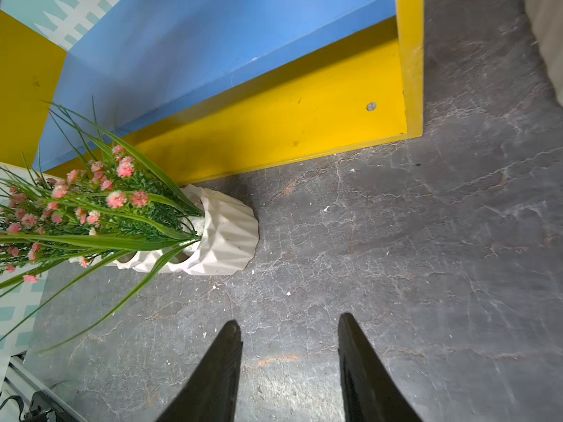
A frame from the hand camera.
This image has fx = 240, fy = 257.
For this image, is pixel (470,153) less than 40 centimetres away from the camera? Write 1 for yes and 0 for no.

1

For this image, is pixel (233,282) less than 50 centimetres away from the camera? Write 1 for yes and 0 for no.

1

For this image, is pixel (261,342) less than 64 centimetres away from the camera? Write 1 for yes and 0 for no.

1

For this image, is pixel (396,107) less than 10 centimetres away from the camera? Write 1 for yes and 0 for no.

0

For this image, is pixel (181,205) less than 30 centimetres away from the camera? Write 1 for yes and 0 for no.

1

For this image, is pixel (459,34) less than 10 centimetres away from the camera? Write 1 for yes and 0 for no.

0

